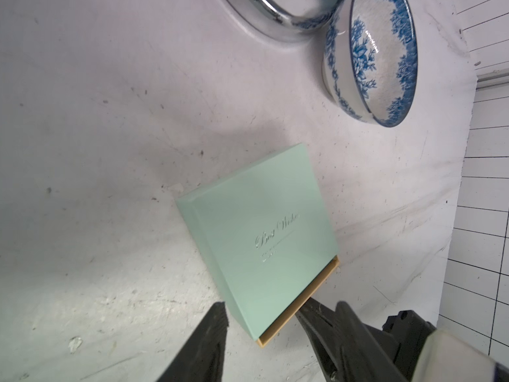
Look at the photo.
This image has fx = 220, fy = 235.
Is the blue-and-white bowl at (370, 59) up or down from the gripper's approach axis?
up

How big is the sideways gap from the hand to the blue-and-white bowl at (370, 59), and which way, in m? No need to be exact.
0.11 to the right

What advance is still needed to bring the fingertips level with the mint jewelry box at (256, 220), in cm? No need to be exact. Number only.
5

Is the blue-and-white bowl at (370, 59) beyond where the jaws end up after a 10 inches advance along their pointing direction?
nope

